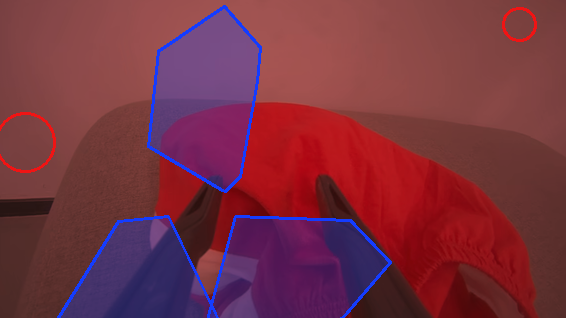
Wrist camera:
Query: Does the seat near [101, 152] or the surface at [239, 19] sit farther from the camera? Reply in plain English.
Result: From the camera's viewpoint, the farther of the seat near [101, 152] and the surface at [239, 19] is the surface at [239, 19].
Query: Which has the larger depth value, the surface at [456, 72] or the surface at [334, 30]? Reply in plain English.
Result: For the surface at [456, 72] versus the surface at [334, 30], the deeper object is the surface at [456, 72].
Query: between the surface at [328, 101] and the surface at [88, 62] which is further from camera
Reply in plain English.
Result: Given the surface at [328, 101] and the surface at [88, 62], the farther one from the lens is the surface at [328, 101].
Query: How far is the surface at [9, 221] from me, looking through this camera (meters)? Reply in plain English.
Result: Along the camera's viewing axis, the surface at [9, 221] is 0.421 metres out.
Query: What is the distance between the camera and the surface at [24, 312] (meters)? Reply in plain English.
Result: The estimated depth of the surface at [24, 312] from the camera is 0.123 metres.
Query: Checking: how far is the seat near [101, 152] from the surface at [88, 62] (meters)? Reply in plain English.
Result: A straight line from the seat near [101, 152] to the surface at [88, 62] would be 0.193 metres long.
